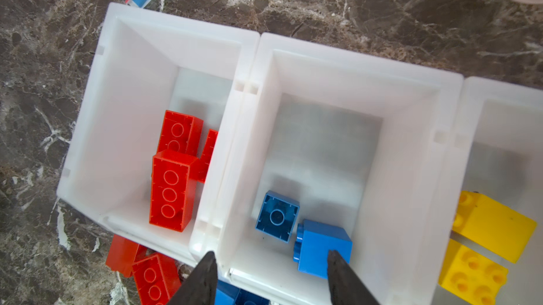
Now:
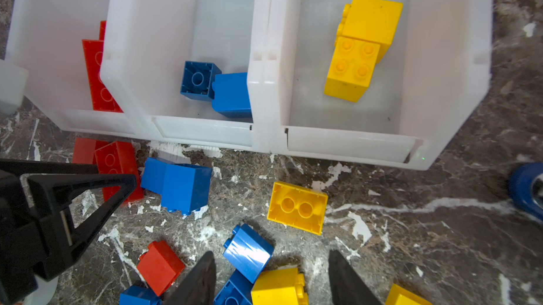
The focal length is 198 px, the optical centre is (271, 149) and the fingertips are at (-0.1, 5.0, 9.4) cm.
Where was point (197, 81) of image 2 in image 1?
[277, 220]
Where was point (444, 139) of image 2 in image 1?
out of view
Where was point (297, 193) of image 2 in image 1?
out of view
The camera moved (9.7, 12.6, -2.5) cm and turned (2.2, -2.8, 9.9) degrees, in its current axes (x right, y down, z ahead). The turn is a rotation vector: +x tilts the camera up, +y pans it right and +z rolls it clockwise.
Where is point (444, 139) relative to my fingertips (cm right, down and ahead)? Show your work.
Same point in image 1: out of view, so can't triangulate
Depth by eye ≈ 12.5 cm
Right of the camera = (x - centre x) × depth / focal length = (444 - 271) × 12.5 / 198 = 10.9 cm
Down from the camera = (y - centre y) × depth / focal length = (139 - 149) × 12.5 / 198 = -0.6 cm
From the fingertips = (right, down, depth) - fingertips = (10.9, -0.6, 12.5) - (-0.1, 5.0, 9.4) = (11.0, -5.6, 3.1) cm
Is that point where the fingertips would close? no
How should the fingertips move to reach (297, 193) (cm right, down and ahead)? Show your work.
Same point in image 1: out of view, so can't triangulate
Depth by eye ≈ 17.4 cm
Right of the camera ≈ 2.3 cm
Down from the camera ≈ 3.6 cm
From the fingertips = (right, down, depth) - fingertips = (2.3, 3.6, 17.4) - (-0.1, 5.0, 9.4) = (2.4, -1.4, 8.0) cm
Is that point where the fingertips would close? no
